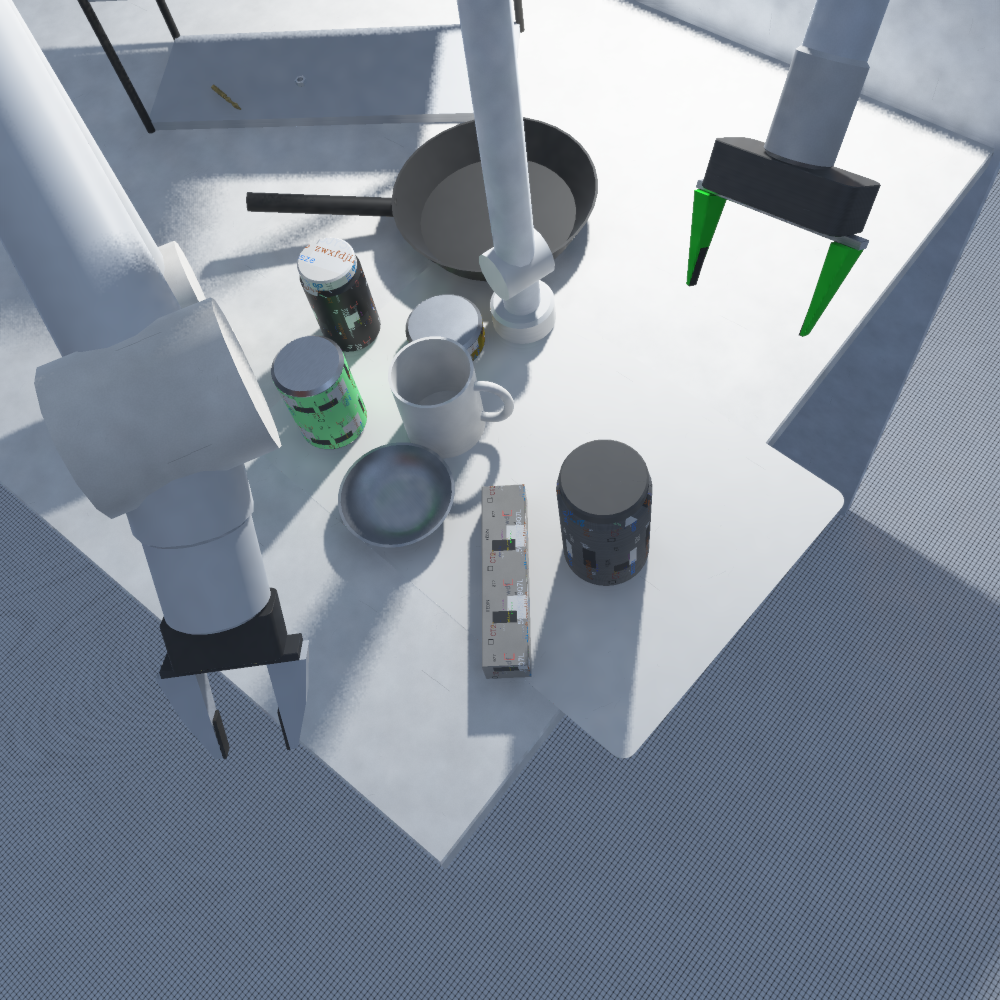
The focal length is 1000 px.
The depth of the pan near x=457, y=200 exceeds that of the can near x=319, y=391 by 0.234 metres.
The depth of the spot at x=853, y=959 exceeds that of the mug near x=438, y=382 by 0.567 metres.
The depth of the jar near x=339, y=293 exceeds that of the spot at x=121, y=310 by 0.494 metres.
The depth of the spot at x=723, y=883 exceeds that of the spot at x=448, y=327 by 0.626 metres.
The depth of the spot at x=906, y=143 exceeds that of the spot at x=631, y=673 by 0.258 metres.
